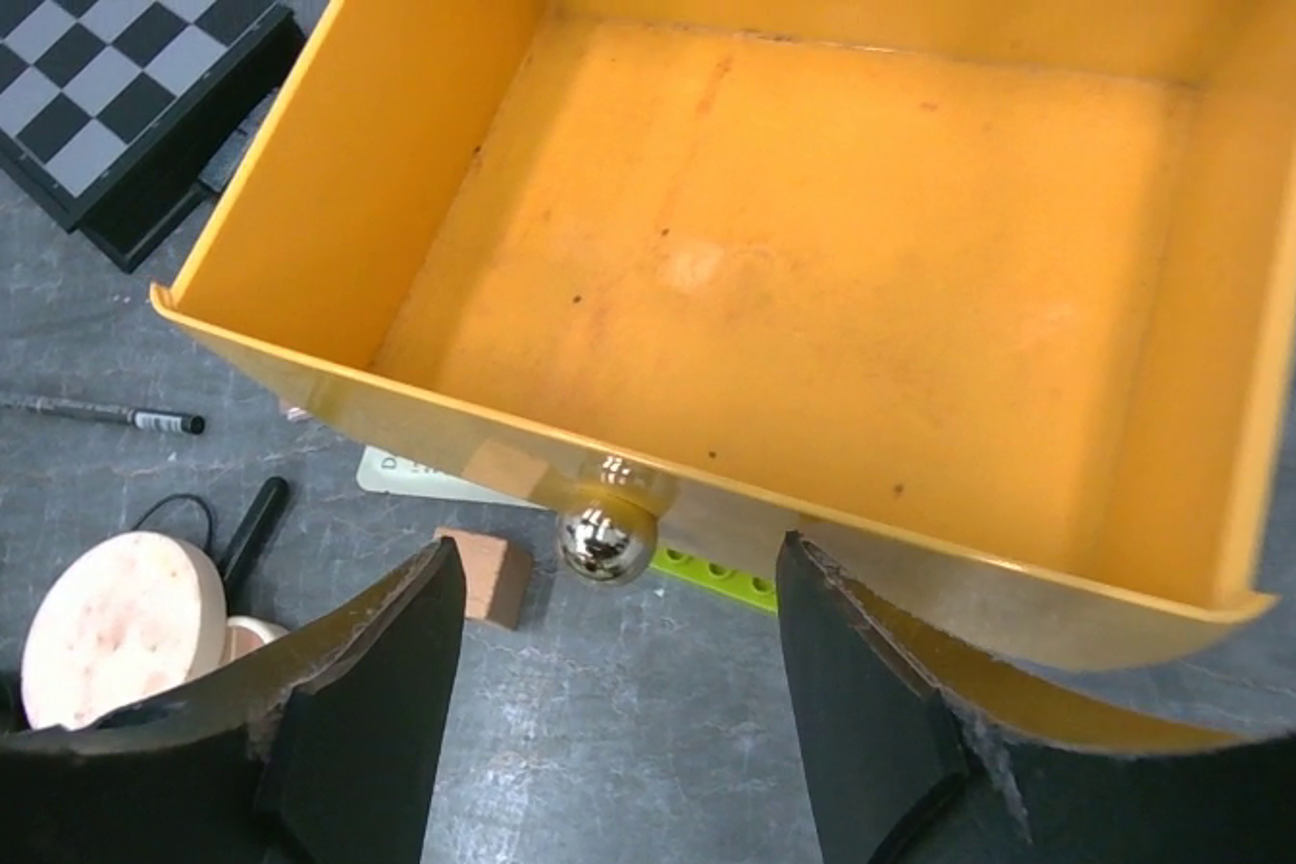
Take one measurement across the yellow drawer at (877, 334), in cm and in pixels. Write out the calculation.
Actual size ≈ 20.7 cm
Opposite edges: (197, 334), (1295, 334)
Size in the image = 1295 − 197 = 1098 px
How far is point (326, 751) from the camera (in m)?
0.080
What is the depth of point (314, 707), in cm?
7.8
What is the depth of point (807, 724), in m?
0.123
